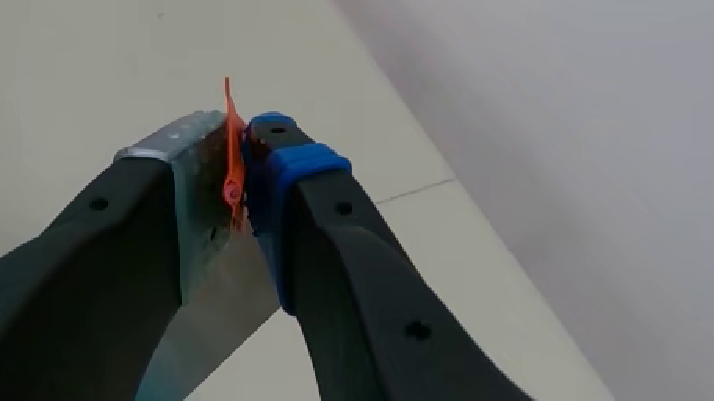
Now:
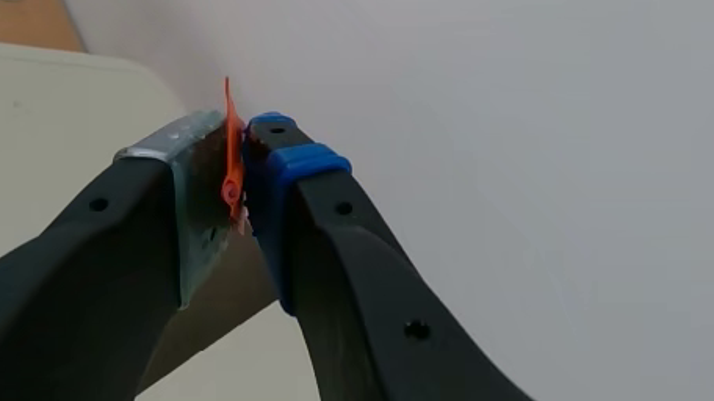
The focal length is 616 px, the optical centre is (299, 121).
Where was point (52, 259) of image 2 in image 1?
on the gripper
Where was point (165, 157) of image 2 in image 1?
on the gripper
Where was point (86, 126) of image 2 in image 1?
[234, 31]
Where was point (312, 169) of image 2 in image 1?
on the gripper
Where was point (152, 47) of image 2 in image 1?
out of view
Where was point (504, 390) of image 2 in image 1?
on the gripper
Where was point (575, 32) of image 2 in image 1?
out of view
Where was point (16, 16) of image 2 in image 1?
out of view
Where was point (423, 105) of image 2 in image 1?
out of view
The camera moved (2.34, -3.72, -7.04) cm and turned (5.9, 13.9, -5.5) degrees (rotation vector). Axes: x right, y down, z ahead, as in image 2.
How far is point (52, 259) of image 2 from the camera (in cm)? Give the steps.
Match in image 1: it moves with the camera, so can't triangulate
Depth by eye ≈ 7.4 cm
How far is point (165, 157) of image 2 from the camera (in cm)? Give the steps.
Match in image 1: it moves with the camera, so can't triangulate
Depth by eye ≈ 10.4 cm
